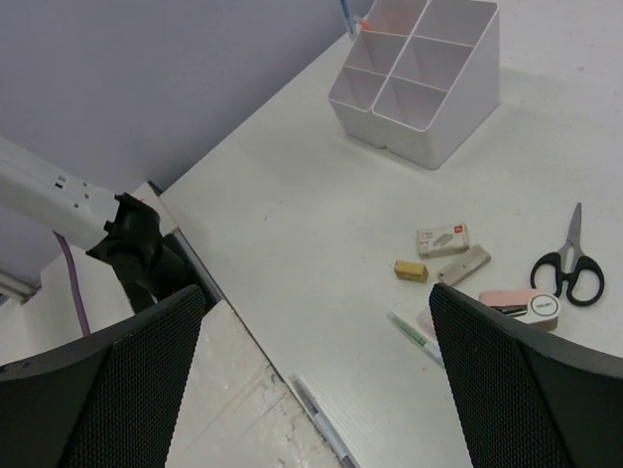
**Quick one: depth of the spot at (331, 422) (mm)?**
I'd estimate 375 millimeters.

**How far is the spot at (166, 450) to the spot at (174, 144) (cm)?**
They're about 73.8 centimeters apart.

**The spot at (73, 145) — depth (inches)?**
It's about 26.8 inches away.

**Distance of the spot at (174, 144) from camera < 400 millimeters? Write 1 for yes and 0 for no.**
0

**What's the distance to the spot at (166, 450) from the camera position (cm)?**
Approximately 11.5 centimeters.

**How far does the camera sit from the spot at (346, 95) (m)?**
The spot at (346, 95) sits about 0.586 meters away.

